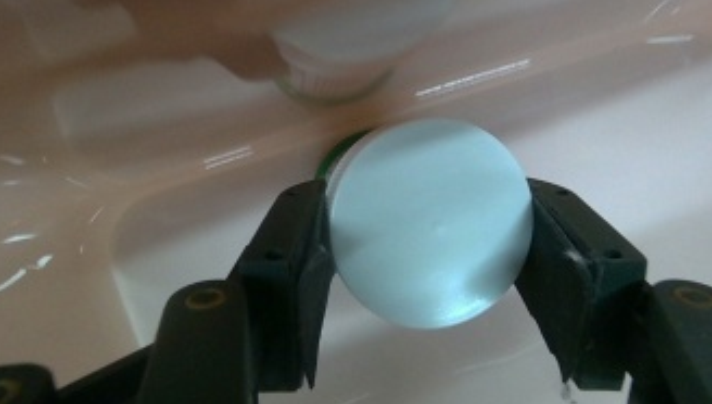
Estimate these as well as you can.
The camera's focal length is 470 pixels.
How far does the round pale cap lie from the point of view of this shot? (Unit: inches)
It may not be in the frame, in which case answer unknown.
3.4 in
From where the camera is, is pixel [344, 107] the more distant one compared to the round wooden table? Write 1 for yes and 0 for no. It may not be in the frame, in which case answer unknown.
unknown
